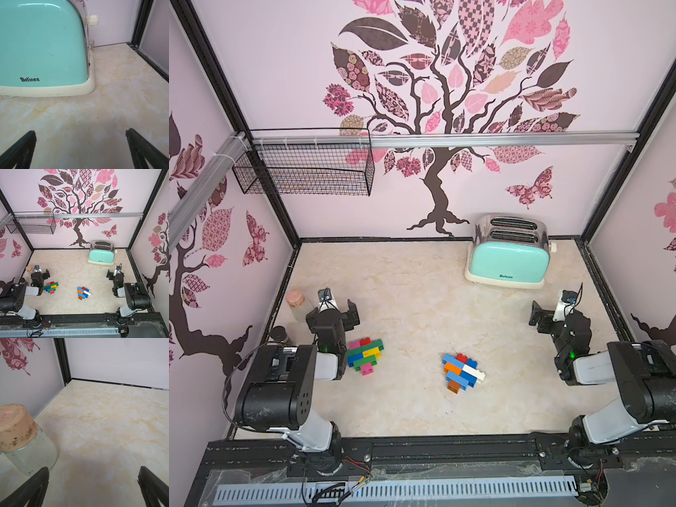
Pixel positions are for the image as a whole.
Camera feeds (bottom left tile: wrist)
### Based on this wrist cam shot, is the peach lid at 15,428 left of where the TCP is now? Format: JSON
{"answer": true}

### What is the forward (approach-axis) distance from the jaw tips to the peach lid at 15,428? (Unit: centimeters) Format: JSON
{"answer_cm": 3.1}

